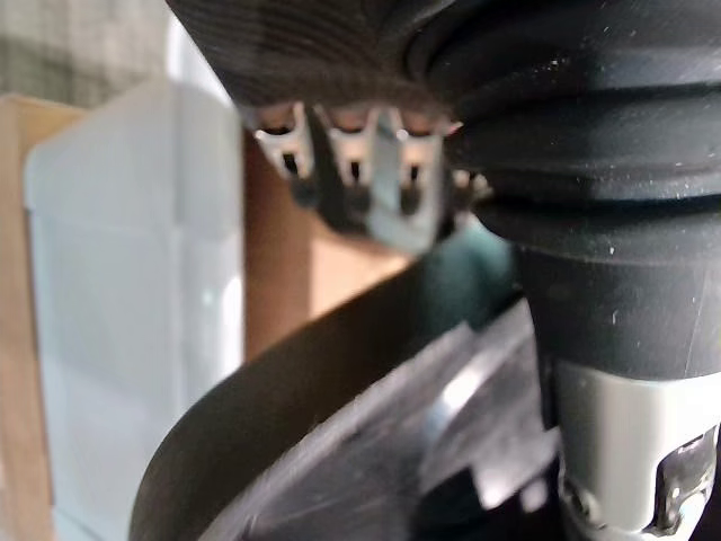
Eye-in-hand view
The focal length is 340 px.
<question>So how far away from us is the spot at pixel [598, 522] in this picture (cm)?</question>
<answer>Approx. 8.0 centimetres</answer>
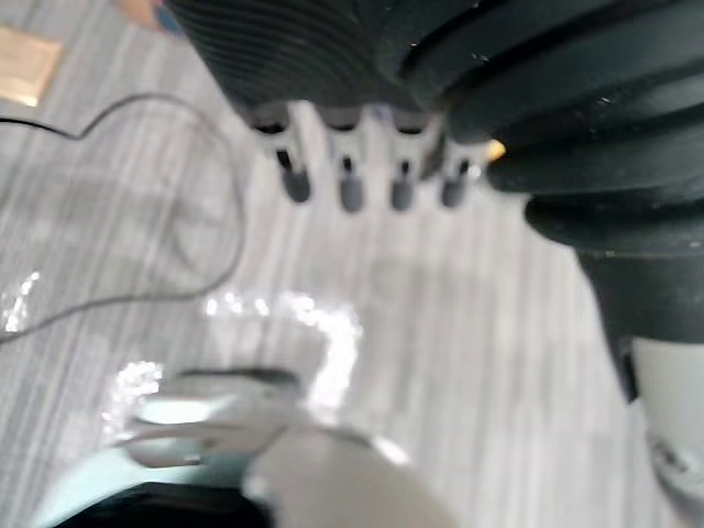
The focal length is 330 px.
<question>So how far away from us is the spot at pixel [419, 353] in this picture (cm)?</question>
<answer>Approx. 68.7 centimetres</answer>
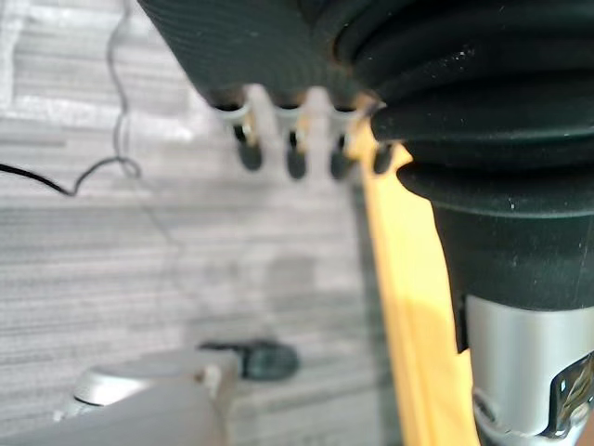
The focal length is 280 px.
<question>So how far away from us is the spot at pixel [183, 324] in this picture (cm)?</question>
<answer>Approx. 51.1 centimetres</answer>
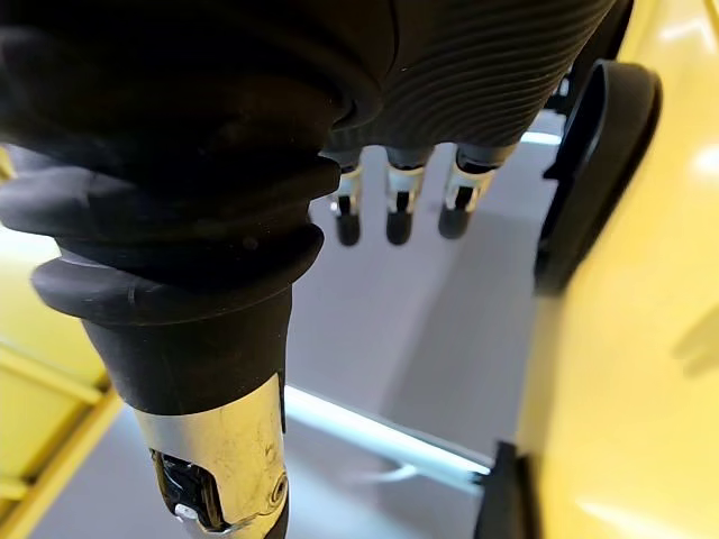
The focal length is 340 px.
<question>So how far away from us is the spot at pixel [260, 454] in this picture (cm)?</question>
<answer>Approx. 9.0 centimetres</answer>
